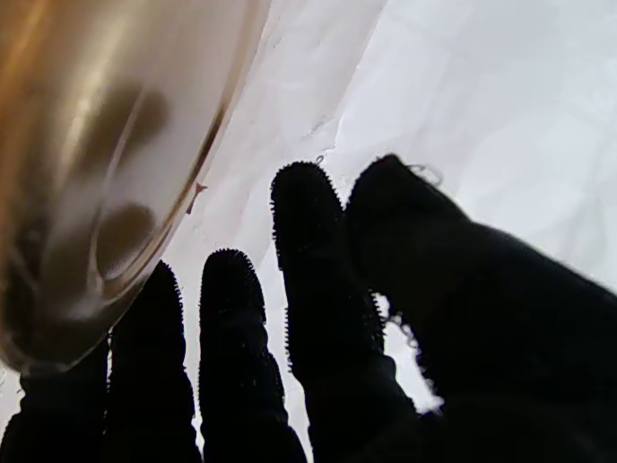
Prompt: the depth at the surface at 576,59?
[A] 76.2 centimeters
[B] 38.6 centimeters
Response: B

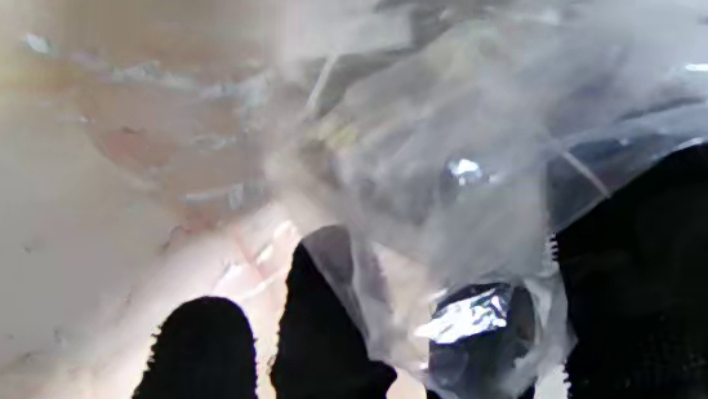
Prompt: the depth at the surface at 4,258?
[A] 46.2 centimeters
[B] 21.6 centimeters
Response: B

